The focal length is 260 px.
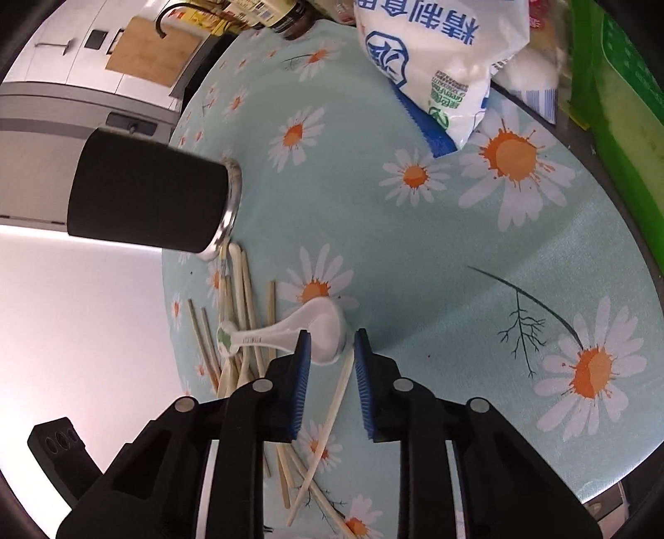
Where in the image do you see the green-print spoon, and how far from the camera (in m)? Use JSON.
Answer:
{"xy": [319, 331], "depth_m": 0.139}

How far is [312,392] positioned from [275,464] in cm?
9.7

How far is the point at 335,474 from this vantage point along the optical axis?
5.23 inches

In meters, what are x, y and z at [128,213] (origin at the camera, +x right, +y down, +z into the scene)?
(-0.169, -0.051, 0.159)

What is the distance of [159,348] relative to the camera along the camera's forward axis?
3.880 feet

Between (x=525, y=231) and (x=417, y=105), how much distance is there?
88 mm

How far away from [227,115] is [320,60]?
0.181 meters

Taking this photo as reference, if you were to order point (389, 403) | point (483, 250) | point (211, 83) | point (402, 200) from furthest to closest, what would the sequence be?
point (211, 83) → point (402, 200) → point (483, 250) → point (389, 403)

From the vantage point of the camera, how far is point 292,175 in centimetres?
18.0

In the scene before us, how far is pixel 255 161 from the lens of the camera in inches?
8.58

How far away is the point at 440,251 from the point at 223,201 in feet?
0.656

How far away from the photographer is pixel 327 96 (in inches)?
6.50

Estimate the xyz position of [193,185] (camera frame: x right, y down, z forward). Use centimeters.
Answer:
(-12.3, -8.1, 19.7)

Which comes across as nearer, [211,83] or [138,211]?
[138,211]

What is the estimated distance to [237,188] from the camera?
0.226 meters

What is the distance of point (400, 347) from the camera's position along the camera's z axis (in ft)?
0.388

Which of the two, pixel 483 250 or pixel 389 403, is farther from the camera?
pixel 483 250

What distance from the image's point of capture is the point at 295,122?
0.186 metres
